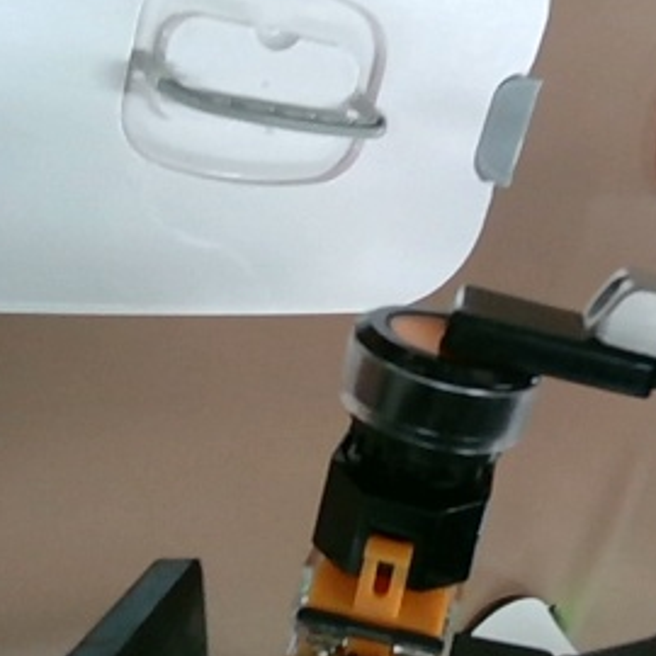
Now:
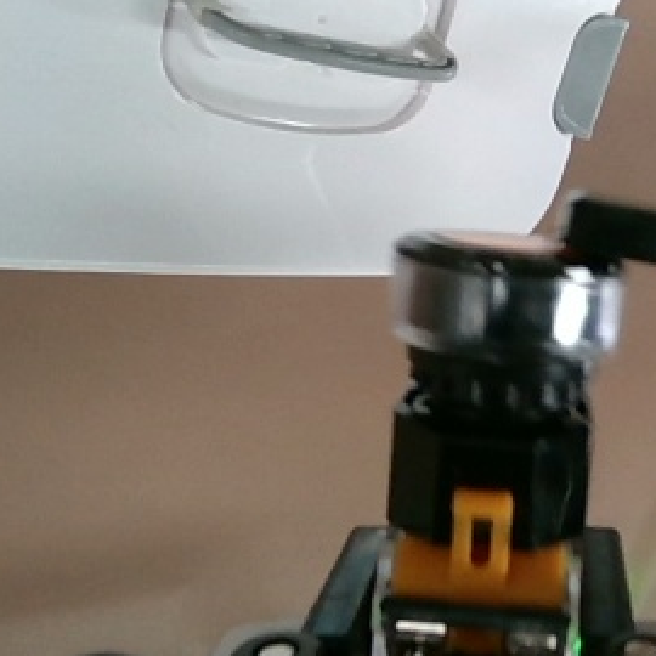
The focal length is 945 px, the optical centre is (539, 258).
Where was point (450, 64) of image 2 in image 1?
[380, 122]
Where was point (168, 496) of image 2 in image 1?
[114, 533]
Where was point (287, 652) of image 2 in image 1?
on the gripper
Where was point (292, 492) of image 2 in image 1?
[235, 526]
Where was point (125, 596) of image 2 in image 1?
[70, 634]
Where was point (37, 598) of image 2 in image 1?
out of view
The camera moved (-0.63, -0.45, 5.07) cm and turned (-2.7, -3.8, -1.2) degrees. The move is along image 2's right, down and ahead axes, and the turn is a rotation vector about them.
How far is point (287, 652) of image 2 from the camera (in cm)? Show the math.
In image 1: it moves with the camera, so can't triangulate
Depth ≈ 11.8 cm
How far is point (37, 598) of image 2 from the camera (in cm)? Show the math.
In image 1: out of view, so can't triangulate
Depth ≈ 60.9 cm
